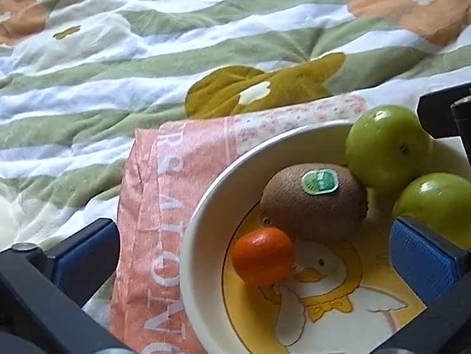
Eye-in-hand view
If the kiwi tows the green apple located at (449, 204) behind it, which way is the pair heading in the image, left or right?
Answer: left
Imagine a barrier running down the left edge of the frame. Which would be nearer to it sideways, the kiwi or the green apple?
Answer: the kiwi
